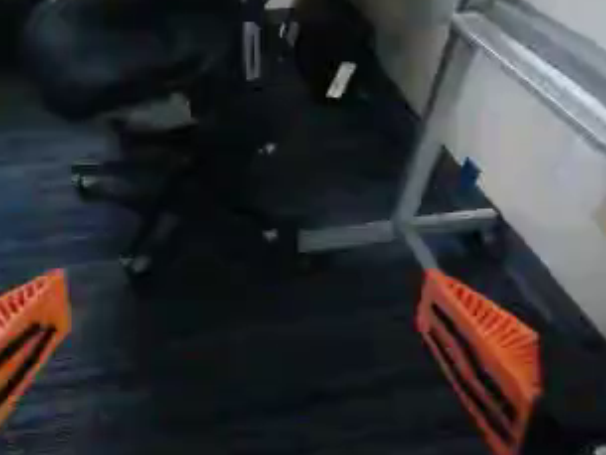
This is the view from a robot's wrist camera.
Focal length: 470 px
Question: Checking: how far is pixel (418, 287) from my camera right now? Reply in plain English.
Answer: The distance from the camera to pixel (418, 287) is 124.3cm.

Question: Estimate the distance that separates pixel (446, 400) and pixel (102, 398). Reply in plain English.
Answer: The direct distance between pixel (446, 400) and pixel (102, 398) works out to 70.0cm.

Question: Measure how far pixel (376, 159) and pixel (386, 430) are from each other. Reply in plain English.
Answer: The vector from pixel (376, 159) to pixel (386, 430) has a length of 87.1cm.

